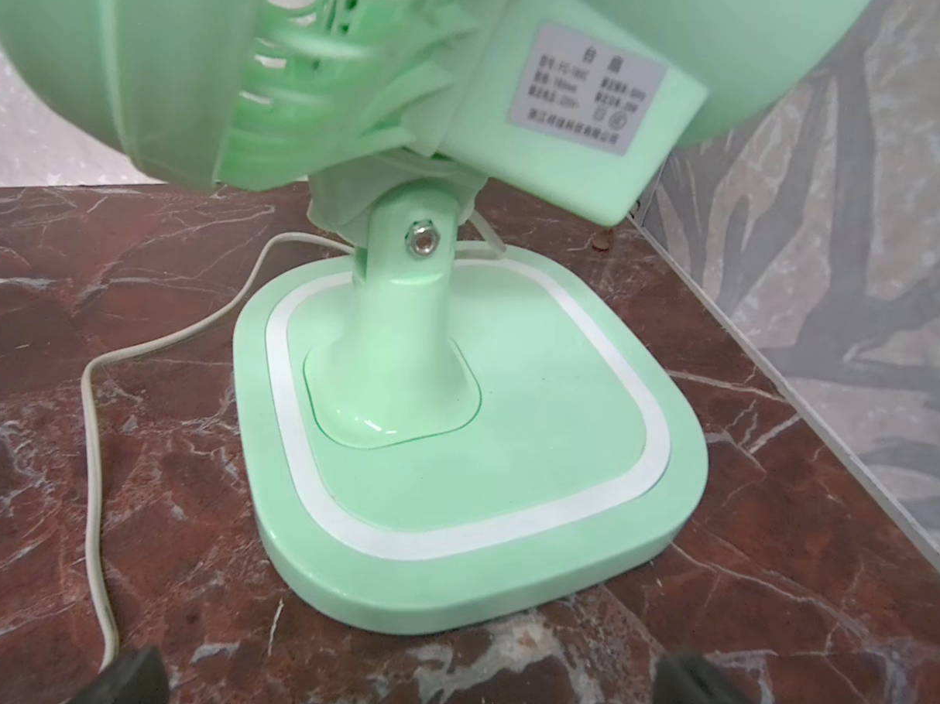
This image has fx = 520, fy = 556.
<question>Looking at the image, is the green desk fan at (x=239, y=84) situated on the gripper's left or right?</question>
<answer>left</answer>
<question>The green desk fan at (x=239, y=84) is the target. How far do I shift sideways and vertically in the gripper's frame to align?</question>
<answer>left 22 mm / up 89 mm</answer>
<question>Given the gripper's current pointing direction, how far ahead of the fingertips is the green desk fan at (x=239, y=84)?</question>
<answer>around 1 centimeter</answer>
